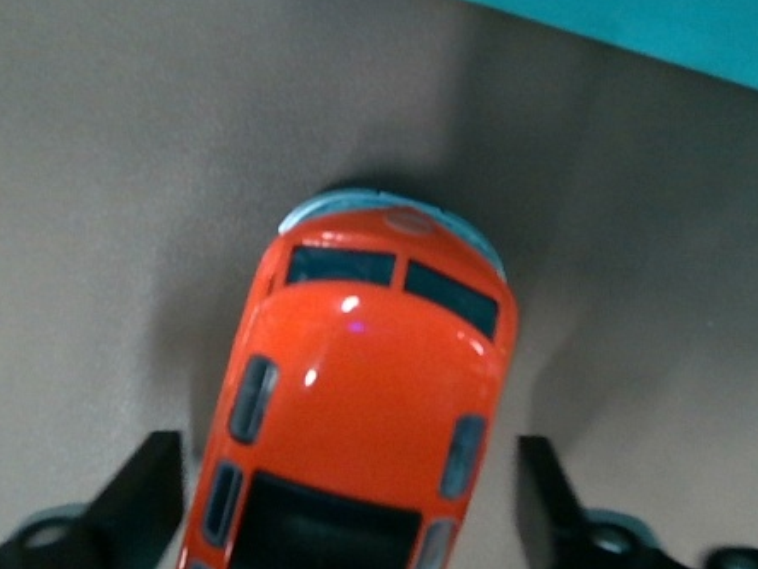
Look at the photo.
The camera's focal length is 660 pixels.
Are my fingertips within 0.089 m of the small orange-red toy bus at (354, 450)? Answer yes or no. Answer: Yes.
